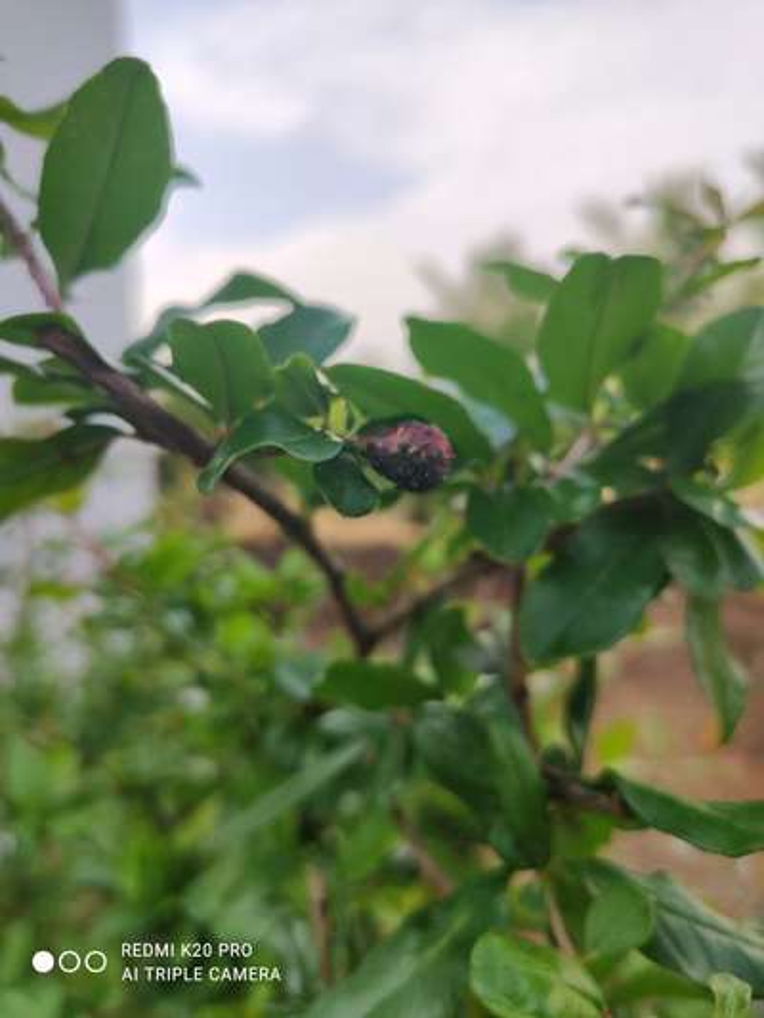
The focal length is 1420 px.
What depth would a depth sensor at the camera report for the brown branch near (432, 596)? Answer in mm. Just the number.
310
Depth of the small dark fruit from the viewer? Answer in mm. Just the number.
211
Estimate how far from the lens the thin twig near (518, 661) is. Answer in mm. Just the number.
277
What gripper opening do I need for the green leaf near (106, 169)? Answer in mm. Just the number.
20
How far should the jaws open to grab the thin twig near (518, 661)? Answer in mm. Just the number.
3
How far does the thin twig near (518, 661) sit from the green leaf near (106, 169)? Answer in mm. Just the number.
120
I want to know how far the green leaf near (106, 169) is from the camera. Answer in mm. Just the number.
229
